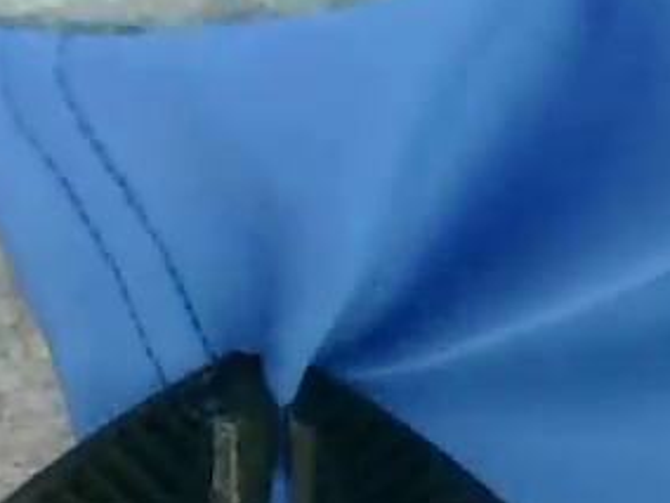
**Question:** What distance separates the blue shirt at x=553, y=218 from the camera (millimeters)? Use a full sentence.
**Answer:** Judging by eye, the blue shirt at x=553, y=218 is 97 mm from the camera.

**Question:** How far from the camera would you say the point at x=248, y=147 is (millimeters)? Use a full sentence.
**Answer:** The distance from the camera to the point at x=248, y=147 is 96 mm.

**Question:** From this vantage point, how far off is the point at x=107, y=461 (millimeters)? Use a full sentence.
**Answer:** The range from the camera to the point at x=107, y=461 is 106 mm.

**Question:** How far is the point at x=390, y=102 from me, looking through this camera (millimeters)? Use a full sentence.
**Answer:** Measured from the camera, the point at x=390, y=102 is 90 mm away.

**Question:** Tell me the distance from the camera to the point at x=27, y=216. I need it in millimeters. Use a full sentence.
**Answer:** Along the camera's viewing axis, the point at x=27, y=216 is 106 mm out.

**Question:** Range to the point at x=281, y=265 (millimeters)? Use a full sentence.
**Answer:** The point at x=281, y=265 lies at roughly 105 mm from the camera.

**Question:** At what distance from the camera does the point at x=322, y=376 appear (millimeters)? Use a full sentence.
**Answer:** From where the picture was taken, the point at x=322, y=376 is about 115 mm away.

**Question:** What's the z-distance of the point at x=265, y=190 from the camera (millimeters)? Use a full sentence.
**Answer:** The distance from the camera to the point at x=265, y=190 is 99 mm.

